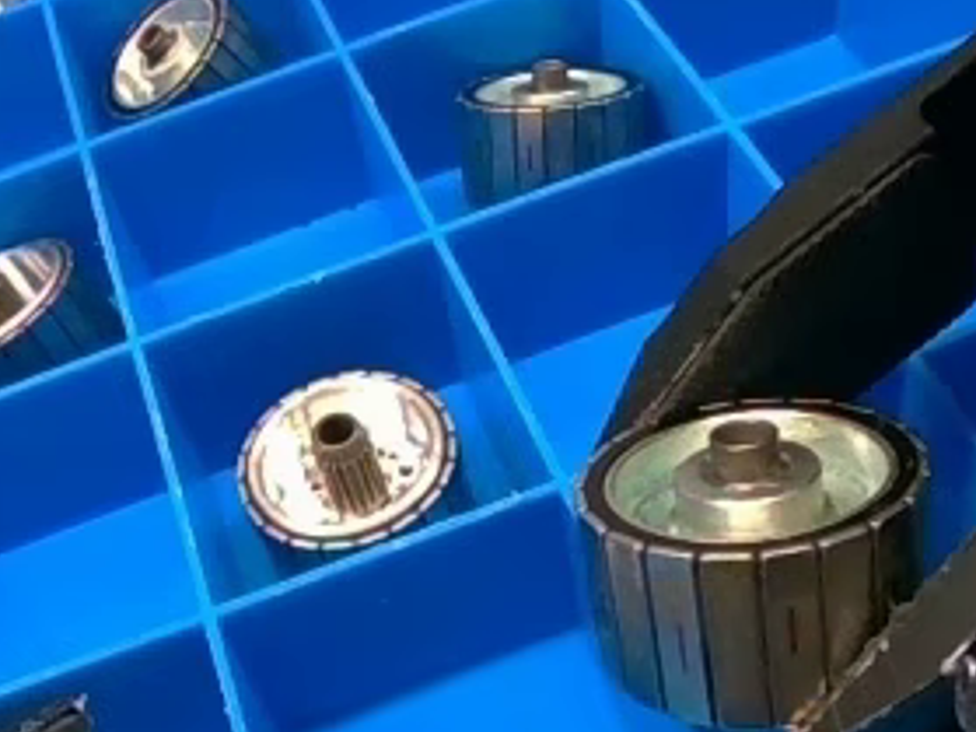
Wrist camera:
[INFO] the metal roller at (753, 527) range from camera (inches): 6
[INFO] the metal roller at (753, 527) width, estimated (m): 0.03
